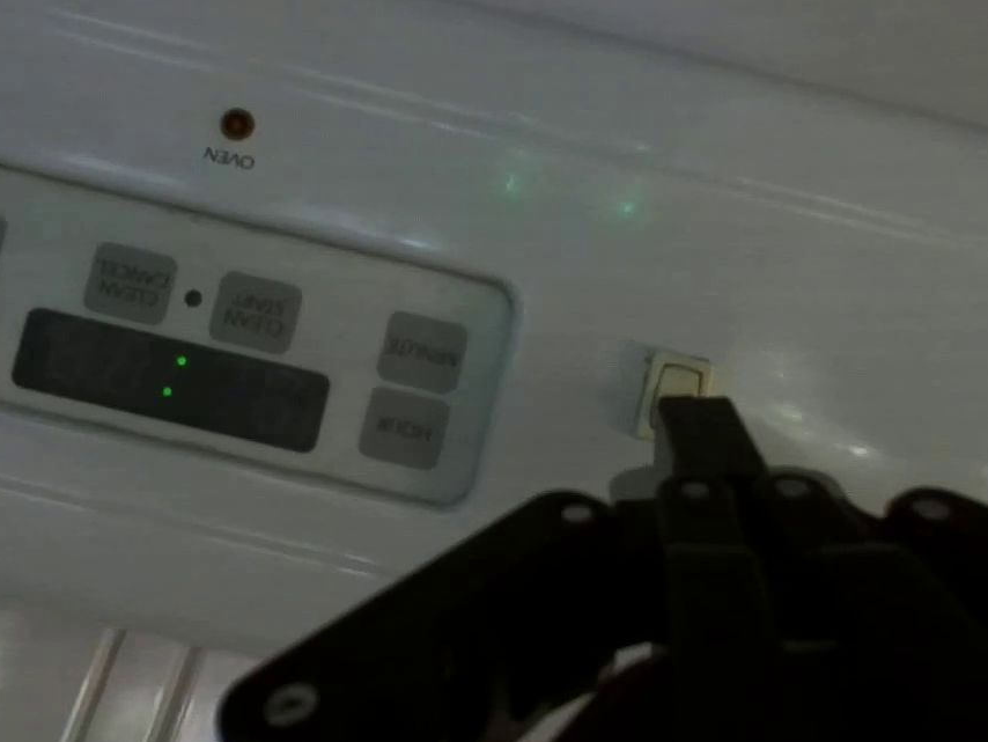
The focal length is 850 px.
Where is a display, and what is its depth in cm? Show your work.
Position in the image: (170, 379)
Edges: (20, 344), (321, 415)
Apparent size = √((321 - 20)² + (415 - 344)²) = 309 px
Real size ≈ 7.1 cm
Distance from the camera = focal length × real size / apparent size = 850 × 7.1 / 309 = 19.5 cm
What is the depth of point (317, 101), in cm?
19.9
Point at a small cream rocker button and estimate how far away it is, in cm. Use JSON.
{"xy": [678, 376], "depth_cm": 19.8}
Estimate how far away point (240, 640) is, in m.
0.193
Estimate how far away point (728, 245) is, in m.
0.201
